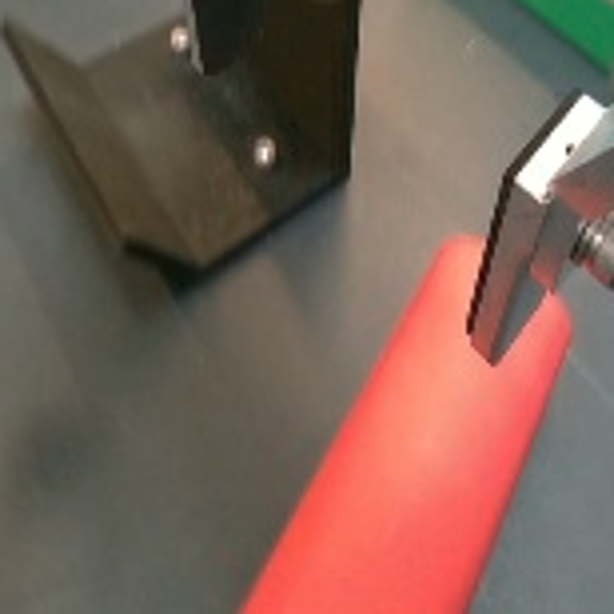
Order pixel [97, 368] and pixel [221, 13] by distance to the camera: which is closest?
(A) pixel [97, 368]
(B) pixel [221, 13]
B
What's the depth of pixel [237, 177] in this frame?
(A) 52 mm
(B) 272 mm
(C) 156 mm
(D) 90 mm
B
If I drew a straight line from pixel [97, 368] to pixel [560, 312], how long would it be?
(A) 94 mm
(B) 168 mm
B
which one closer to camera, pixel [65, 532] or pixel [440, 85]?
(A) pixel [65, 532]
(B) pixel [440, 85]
A
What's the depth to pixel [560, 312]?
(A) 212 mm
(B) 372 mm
A
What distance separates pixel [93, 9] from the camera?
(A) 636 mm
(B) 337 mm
B
